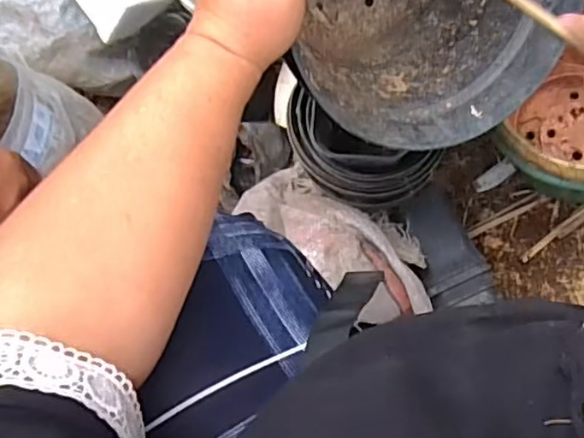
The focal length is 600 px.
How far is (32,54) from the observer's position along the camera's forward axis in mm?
781

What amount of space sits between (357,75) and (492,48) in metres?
0.13

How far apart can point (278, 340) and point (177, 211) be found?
113 millimetres

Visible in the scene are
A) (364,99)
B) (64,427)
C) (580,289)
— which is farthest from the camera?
(580,289)

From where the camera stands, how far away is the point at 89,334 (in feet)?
1.02

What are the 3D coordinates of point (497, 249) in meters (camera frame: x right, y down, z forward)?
(0.272, 0.040, 0.762)

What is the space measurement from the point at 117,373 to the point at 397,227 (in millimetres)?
433

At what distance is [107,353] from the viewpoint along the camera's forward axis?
31.9 centimetres

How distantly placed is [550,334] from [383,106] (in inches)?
10.19

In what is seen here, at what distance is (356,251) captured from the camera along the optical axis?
647 millimetres

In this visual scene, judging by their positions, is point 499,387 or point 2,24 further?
point 2,24

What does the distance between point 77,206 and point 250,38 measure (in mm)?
135

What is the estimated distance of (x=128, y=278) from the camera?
0.32 metres

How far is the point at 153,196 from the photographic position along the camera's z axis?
1.082 feet

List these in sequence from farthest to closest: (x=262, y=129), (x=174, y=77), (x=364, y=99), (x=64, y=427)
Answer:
1. (x=262, y=129)
2. (x=364, y=99)
3. (x=174, y=77)
4. (x=64, y=427)

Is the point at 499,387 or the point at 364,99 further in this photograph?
the point at 364,99

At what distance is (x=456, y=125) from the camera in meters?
0.51

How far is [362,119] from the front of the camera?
1.595 ft

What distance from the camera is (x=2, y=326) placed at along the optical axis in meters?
0.30

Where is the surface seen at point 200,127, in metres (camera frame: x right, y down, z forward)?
(-0.050, -0.053, 0.353)

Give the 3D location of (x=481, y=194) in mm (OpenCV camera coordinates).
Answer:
(262, -33, 790)

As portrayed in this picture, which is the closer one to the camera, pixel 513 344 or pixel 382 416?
pixel 382 416

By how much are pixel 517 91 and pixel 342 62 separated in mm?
168
